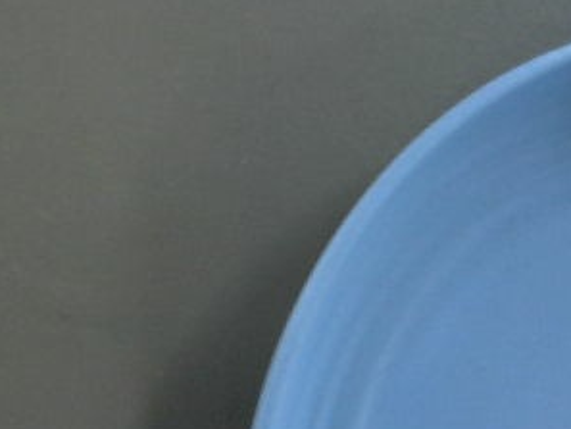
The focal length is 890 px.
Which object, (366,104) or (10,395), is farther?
(366,104)

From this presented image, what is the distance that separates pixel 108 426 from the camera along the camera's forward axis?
6.65 inches

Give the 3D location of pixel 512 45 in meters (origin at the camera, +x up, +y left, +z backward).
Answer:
(0.037, -0.049, -0.197)

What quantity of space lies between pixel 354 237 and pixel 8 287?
0.219 ft

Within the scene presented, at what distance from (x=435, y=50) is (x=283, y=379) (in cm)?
7.5

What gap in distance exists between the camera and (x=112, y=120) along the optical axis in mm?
171

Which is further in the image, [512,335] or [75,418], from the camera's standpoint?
[512,335]

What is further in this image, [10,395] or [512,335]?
[512,335]

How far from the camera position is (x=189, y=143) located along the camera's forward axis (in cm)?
17.5

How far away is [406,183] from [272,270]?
0.031 m

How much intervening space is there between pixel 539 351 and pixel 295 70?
7.5cm

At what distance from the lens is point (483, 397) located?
0.614 ft

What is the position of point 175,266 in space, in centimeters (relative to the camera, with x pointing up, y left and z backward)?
(-1.0, 2.1, -17.4)

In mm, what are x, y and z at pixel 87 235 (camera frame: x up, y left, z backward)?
(-4, 38, -169)

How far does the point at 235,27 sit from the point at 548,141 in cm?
6.8

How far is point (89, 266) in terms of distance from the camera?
16.9 cm

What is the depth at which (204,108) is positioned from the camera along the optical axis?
17.6 centimetres

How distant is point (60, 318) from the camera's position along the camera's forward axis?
16.7 cm

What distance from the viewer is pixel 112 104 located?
17.1 cm

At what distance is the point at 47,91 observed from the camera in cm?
16.7
